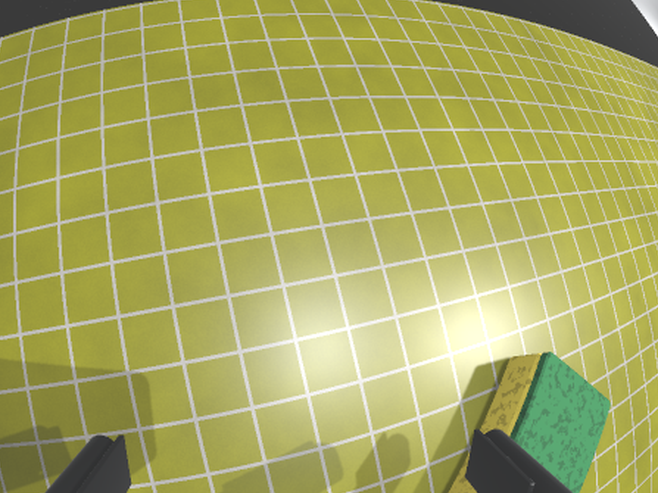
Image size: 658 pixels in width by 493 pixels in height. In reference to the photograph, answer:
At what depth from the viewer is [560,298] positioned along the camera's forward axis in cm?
20.2

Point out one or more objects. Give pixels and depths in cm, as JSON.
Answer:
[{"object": "sponge", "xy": [546, 430], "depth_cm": 14.4}]

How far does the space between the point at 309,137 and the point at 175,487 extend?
0.164m

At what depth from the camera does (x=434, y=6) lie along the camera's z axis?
25.5 centimetres

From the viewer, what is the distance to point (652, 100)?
0.333 metres

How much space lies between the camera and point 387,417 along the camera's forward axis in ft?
0.517

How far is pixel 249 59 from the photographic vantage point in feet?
0.643

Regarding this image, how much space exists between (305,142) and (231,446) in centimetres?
13.8

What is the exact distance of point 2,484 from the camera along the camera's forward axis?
0.104m

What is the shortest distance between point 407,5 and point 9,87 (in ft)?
0.834

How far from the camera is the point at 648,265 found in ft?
0.787

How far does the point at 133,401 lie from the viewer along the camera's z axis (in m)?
0.133

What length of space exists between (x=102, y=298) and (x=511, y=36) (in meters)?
0.329

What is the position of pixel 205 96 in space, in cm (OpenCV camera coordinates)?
(-5.8, -7.4, 18.2)

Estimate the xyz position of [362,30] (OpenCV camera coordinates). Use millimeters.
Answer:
(24, -133, 225)
